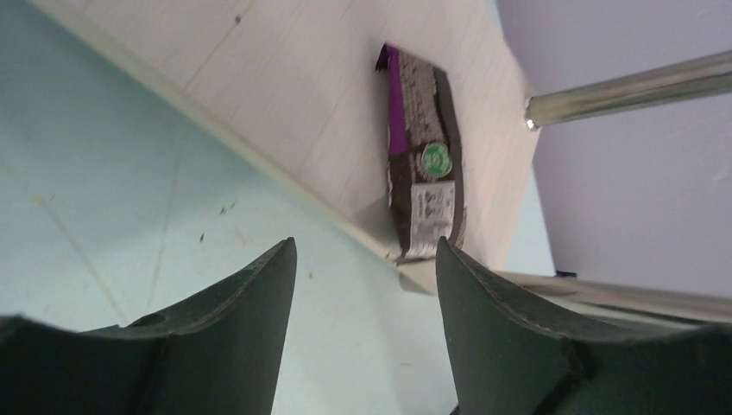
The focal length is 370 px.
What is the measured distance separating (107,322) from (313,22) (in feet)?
0.558

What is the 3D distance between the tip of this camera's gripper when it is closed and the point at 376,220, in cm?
5.0

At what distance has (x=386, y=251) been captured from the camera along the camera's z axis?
203mm

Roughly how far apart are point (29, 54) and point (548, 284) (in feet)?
0.921

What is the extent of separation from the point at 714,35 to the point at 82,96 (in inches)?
19.43

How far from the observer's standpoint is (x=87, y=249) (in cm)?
16.7

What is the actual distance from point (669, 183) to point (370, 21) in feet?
1.321

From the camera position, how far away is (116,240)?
175mm

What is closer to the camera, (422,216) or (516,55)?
(422,216)

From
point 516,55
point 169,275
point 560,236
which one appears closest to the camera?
point 169,275

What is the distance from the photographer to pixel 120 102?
0.579 feet

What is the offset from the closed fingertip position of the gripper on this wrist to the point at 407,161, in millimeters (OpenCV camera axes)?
(21, -40, 40)

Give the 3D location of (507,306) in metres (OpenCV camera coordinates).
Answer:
(0.031, 0.022, 0.084)

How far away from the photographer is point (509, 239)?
11.31 inches

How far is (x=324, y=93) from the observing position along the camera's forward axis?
0.582ft

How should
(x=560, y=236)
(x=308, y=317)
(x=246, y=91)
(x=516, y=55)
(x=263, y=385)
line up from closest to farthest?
(x=263, y=385) → (x=246, y=91) → (x=308, y=317) → (x=516, y=55) → (x=560, y=236)

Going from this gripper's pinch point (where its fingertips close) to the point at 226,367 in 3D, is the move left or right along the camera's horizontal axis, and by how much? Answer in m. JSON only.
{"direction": "left", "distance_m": 0.027}

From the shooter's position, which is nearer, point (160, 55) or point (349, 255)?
point (160, 55)

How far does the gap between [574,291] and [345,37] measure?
18.5cm

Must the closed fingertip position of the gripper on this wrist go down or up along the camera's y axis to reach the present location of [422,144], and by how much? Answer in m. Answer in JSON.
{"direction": "up", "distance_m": 0.049}

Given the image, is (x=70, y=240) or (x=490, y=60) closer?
(x=70, y=240)

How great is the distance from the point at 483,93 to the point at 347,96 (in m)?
0.128

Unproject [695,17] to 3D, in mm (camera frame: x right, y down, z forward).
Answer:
(305, -177, 345)

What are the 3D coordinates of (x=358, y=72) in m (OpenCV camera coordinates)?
(-0.005, -0.070, 0.192)

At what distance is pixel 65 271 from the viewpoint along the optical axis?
6.38 inches

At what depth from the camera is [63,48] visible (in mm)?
163

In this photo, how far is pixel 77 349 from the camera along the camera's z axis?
0.039 meters
